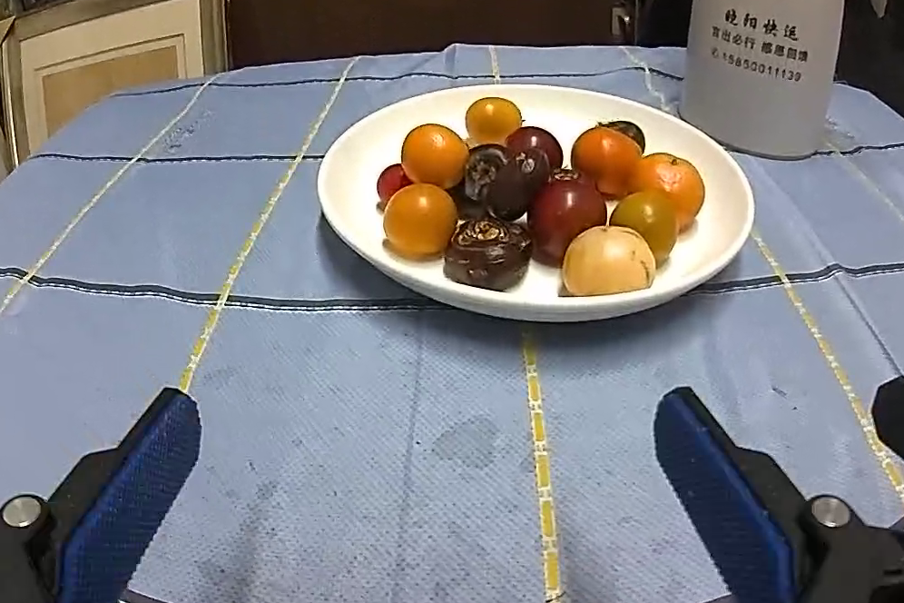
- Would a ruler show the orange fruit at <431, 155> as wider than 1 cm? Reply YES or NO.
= YES
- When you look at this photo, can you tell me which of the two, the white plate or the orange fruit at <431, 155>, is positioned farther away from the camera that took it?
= white plate
